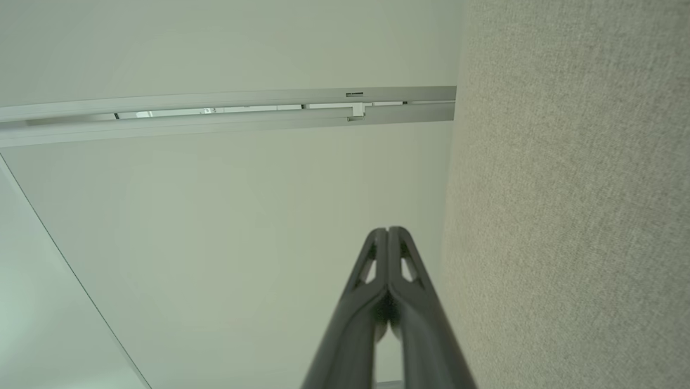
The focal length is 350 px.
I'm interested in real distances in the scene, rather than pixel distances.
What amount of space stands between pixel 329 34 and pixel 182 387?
3.468 ft

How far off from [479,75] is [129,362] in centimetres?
113.0

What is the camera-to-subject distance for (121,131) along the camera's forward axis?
66.7 cm

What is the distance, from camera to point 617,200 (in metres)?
0.158

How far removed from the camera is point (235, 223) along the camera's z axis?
30.14 inches

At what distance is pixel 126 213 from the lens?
2.465ft

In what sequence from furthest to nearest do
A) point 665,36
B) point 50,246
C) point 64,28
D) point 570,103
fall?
point 50,246
point 64,28
point 570,103
point 665,36

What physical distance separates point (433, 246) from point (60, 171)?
31.05 inches

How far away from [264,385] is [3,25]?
101.0 centimetres

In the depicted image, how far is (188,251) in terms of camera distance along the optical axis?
0.799 meters

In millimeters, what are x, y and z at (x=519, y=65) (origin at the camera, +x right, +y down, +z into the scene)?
(130, -97, 251)

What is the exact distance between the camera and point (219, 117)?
0.651 meters

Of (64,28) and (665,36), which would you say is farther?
(64,28)

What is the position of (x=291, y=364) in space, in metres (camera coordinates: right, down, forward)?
(-0.158, 0.494, 0.998)

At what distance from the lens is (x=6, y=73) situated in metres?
0.622

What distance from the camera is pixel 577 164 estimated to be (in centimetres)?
18.8

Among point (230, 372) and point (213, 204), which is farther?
point (230, 372)

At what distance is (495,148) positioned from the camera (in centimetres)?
29.7

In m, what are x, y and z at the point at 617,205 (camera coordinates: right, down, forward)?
(0.134, 0.005, 0.158)

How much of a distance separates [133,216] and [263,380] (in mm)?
611

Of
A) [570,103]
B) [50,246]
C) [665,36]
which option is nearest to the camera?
[665,36]

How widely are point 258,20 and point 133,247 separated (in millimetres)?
560

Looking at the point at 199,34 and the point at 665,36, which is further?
the point at 199,34
